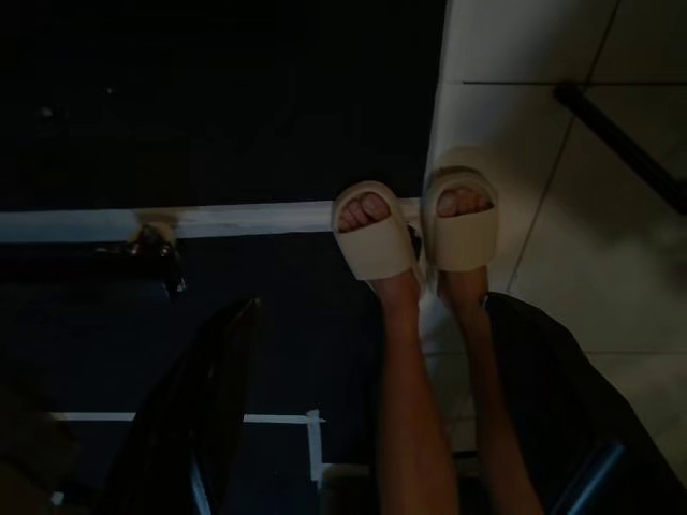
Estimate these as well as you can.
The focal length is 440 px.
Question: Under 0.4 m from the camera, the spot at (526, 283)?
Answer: No

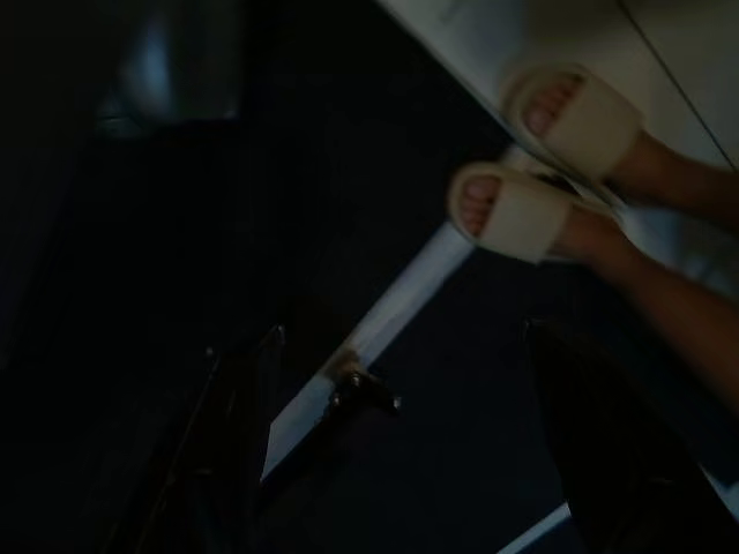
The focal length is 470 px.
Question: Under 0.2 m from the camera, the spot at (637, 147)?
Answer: No

